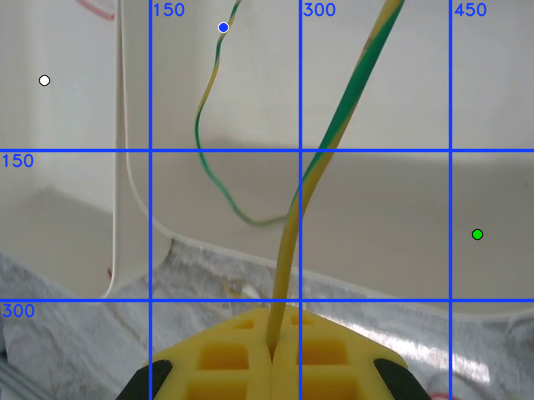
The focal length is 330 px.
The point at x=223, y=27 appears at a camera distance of 254 mm.
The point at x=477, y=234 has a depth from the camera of 188 mm.
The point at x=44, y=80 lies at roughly 385 mm from the camera.
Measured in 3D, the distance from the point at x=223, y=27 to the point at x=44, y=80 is 267 mm.
